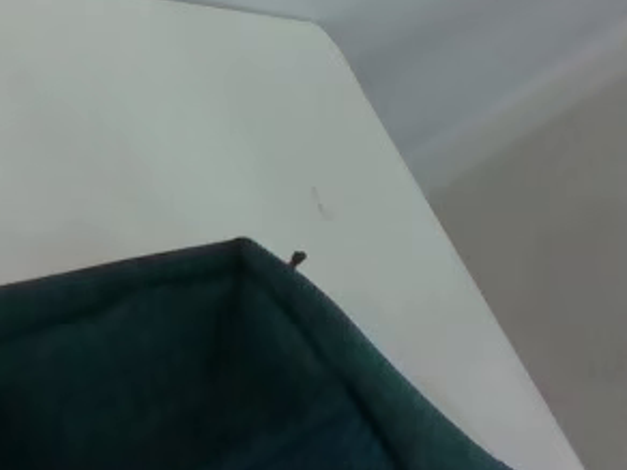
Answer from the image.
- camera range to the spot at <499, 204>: 63.7 in.
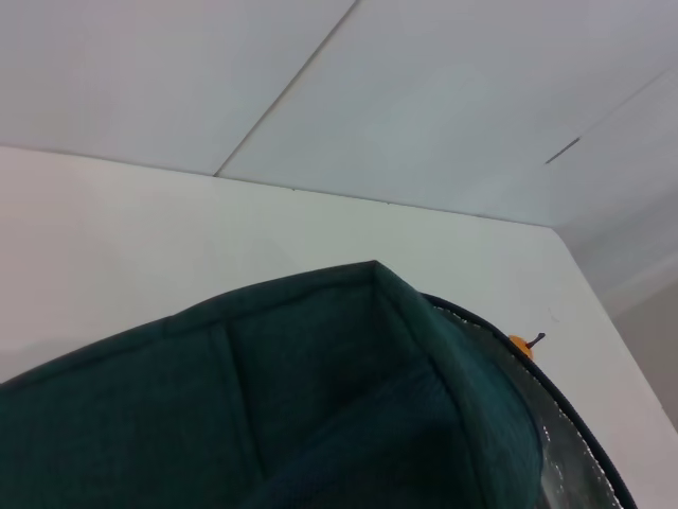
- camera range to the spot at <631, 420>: 30.6 in.
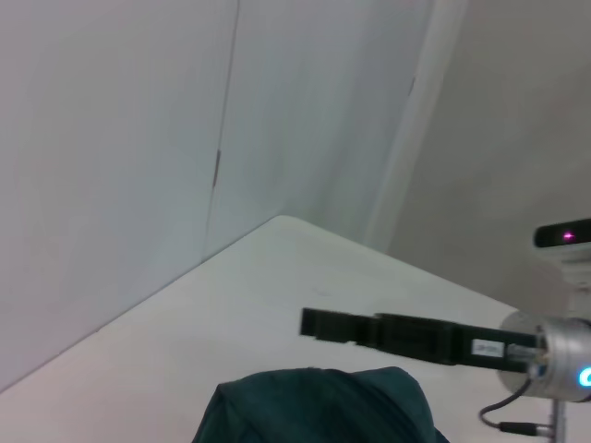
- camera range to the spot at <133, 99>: 17.7 in.
